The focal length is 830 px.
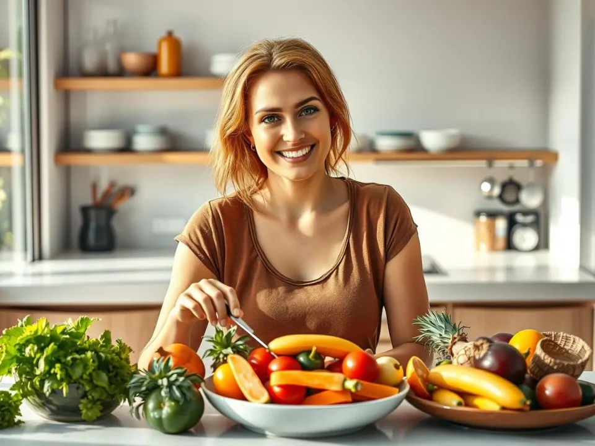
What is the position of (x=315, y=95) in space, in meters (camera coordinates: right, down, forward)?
(0.04, -0.29, 1.91)

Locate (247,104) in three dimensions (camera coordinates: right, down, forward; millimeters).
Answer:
(-116, -275, 1941)

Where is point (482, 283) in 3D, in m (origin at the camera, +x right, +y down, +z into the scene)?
(0.69, 0.22, 3.10)

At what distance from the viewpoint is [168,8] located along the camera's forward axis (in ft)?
12.7

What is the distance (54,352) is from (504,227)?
2842 millimetres

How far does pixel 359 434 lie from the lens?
130 centimetres

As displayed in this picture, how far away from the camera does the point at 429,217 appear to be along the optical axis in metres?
3.92

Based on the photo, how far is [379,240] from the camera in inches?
77.6

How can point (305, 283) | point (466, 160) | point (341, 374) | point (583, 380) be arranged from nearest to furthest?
point (341, 374)
point (583, 380)
point (305, 283)
point (466, 160)

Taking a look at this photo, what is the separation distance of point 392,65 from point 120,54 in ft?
4.10

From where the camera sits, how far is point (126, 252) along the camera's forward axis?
3.86 meters

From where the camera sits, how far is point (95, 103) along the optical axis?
3.94 m

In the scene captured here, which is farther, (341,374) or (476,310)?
(476,310)

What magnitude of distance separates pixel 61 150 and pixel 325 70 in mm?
2285

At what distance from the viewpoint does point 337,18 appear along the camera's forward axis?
3844 millimetres

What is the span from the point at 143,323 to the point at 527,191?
6.00 ft

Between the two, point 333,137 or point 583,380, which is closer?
point 583,380

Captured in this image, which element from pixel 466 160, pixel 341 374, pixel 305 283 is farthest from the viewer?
pixel 466 160

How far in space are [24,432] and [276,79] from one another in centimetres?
96

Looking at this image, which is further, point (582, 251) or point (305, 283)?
point (582, 251)

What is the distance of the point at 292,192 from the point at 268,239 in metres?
0.14

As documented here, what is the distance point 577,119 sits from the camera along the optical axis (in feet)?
11.2

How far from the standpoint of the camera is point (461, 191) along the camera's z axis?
3.91 metres
